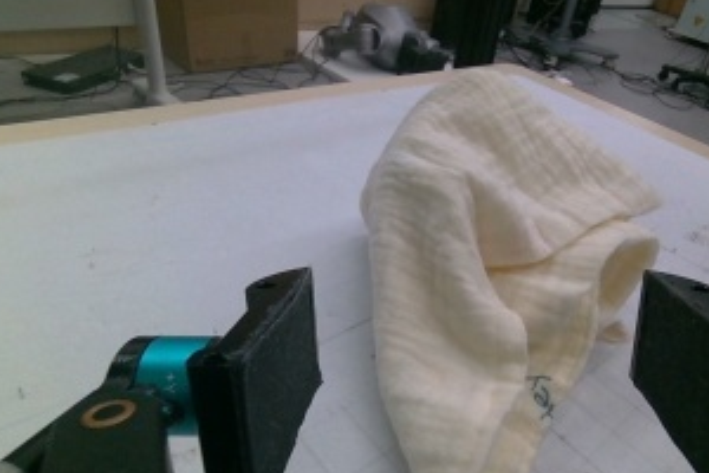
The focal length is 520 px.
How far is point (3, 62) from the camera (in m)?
1.885
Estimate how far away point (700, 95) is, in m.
3.155
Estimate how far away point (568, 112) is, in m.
0.502
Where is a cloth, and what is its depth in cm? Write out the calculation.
Location: (511, 254)
Opposite edges: (371, 262), (582, 368)
Size in pixels = √((582 − 371)² + (368 − 262)²) = 236 px
Actual size ≈ 9.3 cm
Distance from the camera = focal length × actual size / size in pixels = 520 × 9.3 / 236 = 20.5 cm
